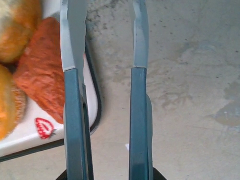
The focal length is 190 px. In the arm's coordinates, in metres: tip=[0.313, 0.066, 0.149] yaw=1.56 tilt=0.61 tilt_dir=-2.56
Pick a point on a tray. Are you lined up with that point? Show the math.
Tray: pixel (45, 134)
Spot straight below the gripper: (110, 177)
Error right in the image ≈ -0.161 m
Error up in the image ≈ 0.004 m
Image right, in the arm's axes = (cos(yaw), sin(yaw)) = (cos(1.56), sin(1.56)) = (0.011, 1.000)
Image up, in the arm's axes = (-sin(yaw), cos(yaw)) = (-1.000, 0.011)
Move = error right × image right + error up × image up = -0.161 × (0.011, 1.000) + 0.004 × (-1.000, 0.011) = (-0.006, -0.161) m
Goal = tip + move = (0.313, 0.066) + (-0.006, -0.161) = (0.307, -0.095) m
Length of the move = √((-0.006)² + (-0.161)²) = 0.161 m
Lined up (within 0.02 m)? 0.161 ≥ 0.02, so no
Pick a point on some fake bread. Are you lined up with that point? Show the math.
Fake bread: pixel (26, 57)
Spot straight below the gripper: (110, 177)
Error right in the image ≈ -0.157 m
Error up in the image ≈ 0.109 m
Image right, in the arm's axes = (cos(yaw), sin(yaw)) = (cos(1.56), sin(1.56)) = (0.011, 1.000)
Image up, in the arm's axes = (-sin(yaw), cos(yaw)) = (-1.000, 0.011)
Move = error right × image right + error up × image up = -0.157 × (0.011, 1.000) + 0.109 × (-1.000, 0.011) = (-0.111, -0.156) m
Goal = tip + move = (0.313, 0.066) + (-0.111, -0.156) = (0.202, -0.090) m
Length of the move = √((-0.111)² + (-0.156)²) = 0.191 m
Lined up (within 0.02 m)? 0.191 ≥ 0.02, so no
